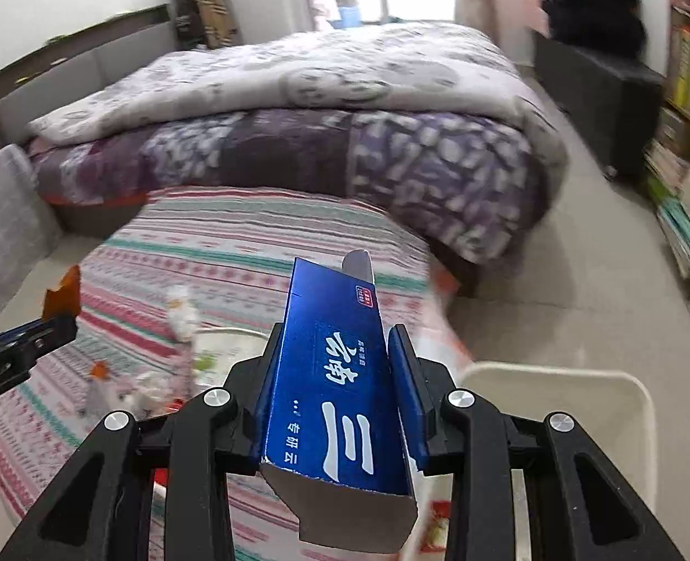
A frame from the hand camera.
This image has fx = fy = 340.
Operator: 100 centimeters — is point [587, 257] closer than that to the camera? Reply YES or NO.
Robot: YES
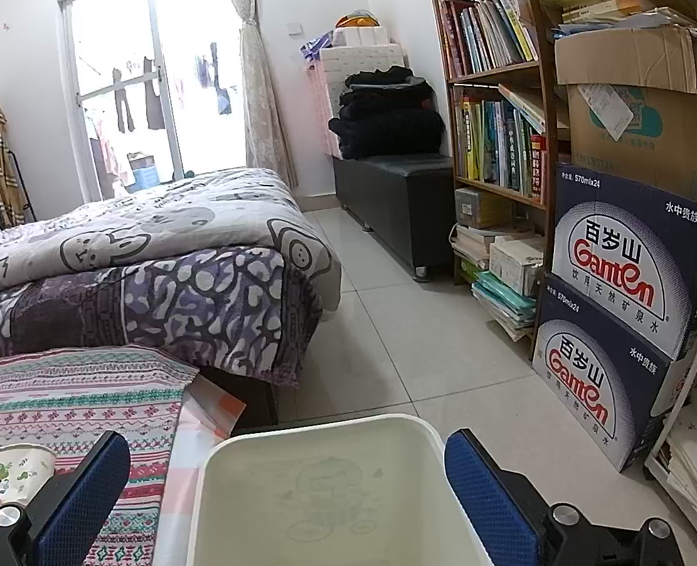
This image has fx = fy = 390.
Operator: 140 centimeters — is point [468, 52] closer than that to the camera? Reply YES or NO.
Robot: YES
